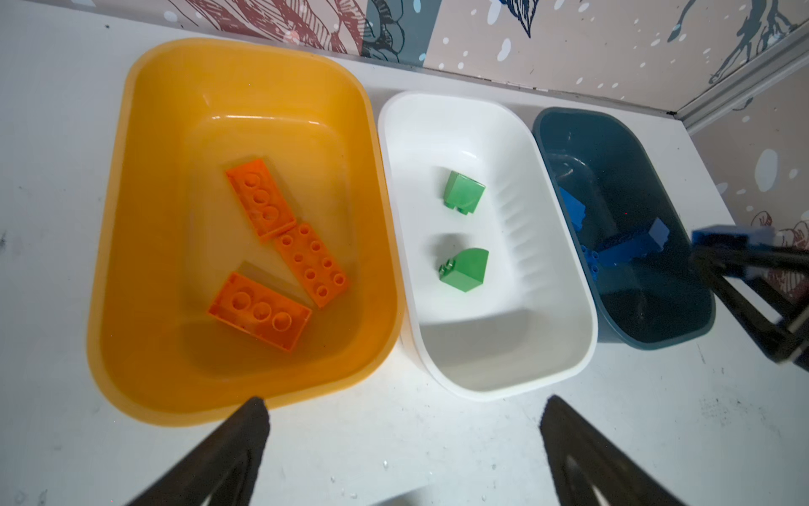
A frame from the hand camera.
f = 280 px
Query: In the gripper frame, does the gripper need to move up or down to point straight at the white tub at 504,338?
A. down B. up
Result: A
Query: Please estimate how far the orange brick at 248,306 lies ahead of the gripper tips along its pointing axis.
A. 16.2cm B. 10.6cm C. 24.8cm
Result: B
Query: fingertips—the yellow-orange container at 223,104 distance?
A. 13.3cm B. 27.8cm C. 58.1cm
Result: B
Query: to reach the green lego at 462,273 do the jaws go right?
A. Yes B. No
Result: A
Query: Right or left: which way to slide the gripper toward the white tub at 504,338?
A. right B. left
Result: A
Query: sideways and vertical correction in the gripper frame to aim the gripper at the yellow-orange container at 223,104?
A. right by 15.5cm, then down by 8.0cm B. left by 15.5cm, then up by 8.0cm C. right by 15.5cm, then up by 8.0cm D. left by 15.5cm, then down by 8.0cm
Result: B
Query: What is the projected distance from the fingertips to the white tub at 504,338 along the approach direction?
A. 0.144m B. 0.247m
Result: A
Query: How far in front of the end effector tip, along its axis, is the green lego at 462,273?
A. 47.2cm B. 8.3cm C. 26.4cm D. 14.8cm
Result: D
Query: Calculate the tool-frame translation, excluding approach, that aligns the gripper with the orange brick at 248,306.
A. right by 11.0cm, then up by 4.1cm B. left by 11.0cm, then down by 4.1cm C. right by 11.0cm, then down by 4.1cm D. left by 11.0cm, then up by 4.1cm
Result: B
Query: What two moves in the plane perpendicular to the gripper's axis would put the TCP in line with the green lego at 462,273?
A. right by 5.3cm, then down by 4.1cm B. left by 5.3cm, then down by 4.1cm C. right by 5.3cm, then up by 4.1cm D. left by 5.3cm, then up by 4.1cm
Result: A
